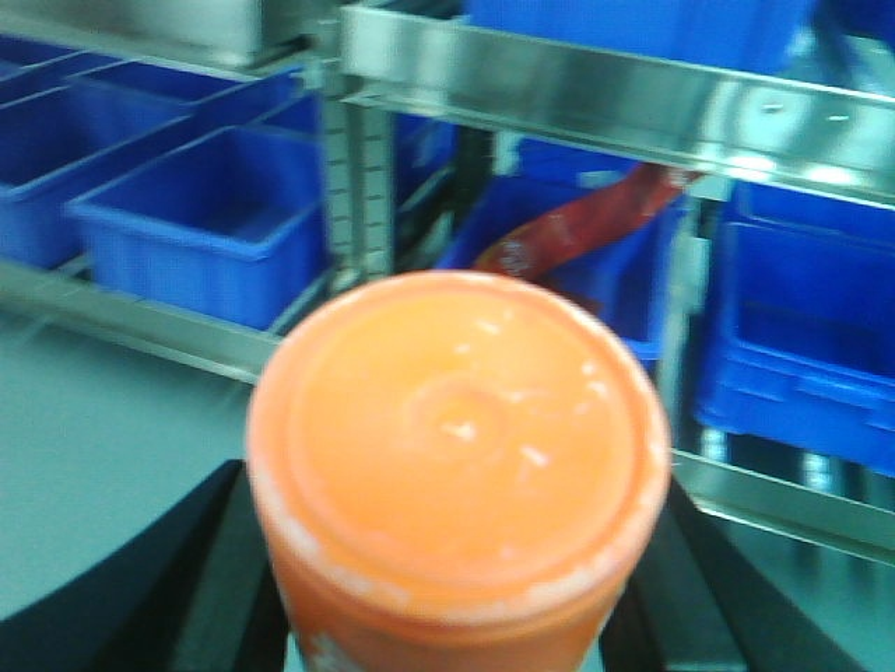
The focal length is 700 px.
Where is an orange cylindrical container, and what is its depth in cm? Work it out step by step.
Pixel: (460, 464)
Endpoints: (248, 471), (669, 471)
Size in pixels = 669 − 248 = 421 px
Real size ≈ 5.0 cm
Distance from the camera = focal length × real size / size in pixels = 700 × 5.0 / 421 = 8.3 cm
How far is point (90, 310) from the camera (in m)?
1.285
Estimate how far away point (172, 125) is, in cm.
142.5
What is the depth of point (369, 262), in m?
1.137
